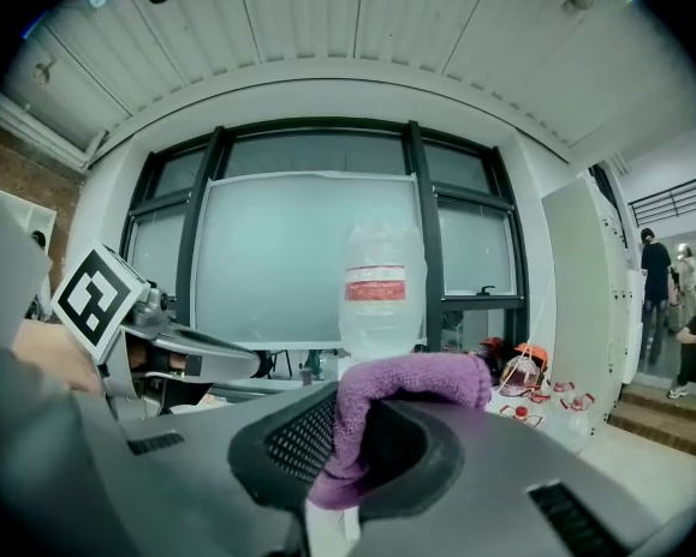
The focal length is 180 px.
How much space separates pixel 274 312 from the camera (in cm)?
108.9

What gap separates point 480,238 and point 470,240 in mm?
107

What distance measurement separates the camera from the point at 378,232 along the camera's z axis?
49.5 centimetres

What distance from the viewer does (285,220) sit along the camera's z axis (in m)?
1.16

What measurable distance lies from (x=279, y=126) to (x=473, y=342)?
2.51 meters

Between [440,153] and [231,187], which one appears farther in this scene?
[440,153]

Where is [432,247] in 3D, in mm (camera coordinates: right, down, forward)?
(540, -202, 1103)

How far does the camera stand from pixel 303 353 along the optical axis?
1145 mm

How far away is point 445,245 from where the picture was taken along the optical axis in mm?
1192

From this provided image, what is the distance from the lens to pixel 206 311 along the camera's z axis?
106.1cm

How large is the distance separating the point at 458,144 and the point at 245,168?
6.220 feet

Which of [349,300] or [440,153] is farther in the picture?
[440,153]

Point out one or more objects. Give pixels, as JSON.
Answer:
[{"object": "purple cloth", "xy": [378, 378]}, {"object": "frosted dark-framed window", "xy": [295, 261]}]

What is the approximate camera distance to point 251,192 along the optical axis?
3.857 ft

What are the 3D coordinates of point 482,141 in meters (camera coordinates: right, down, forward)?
(1.269, -1.348, 1.277)

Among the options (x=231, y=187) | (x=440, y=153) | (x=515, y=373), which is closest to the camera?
(x=515, y=373)

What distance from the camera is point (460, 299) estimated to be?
1.08 meters

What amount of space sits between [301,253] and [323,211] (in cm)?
32.2
